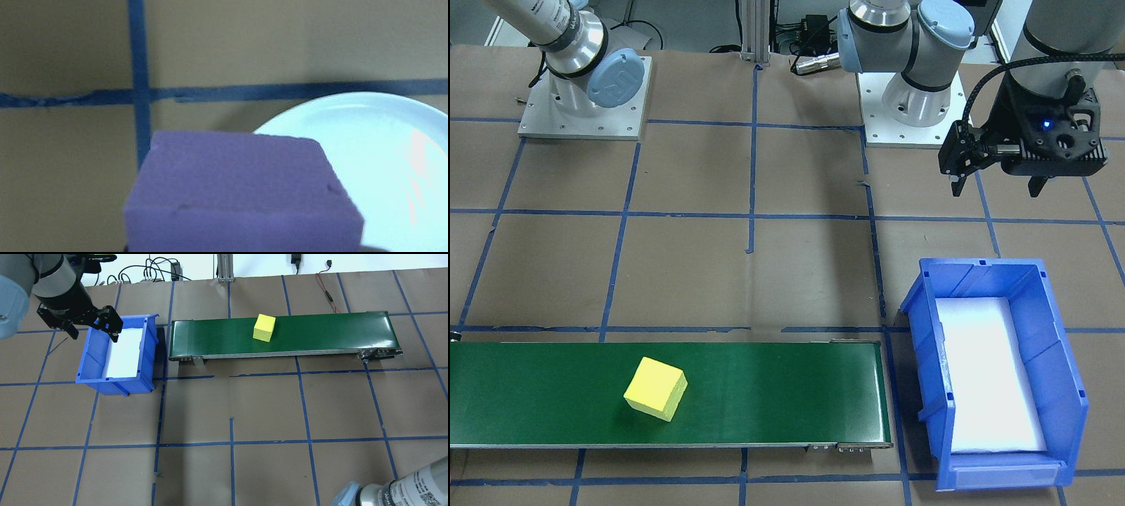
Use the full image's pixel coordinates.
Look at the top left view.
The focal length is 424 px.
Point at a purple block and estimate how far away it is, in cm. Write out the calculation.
Position in the image: (243, 204)
Endpoints: (124, 211), (357, 211)
Span in pixels = 357 − 124 = 233 px
Actual span ≈ 6.1 cm
Distance = focal length × actual span / span in pixels = 424 × 6.1 / 233 = 11.1 cm
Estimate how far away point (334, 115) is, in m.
0.263
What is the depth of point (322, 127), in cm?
26.5
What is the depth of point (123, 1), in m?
0.259
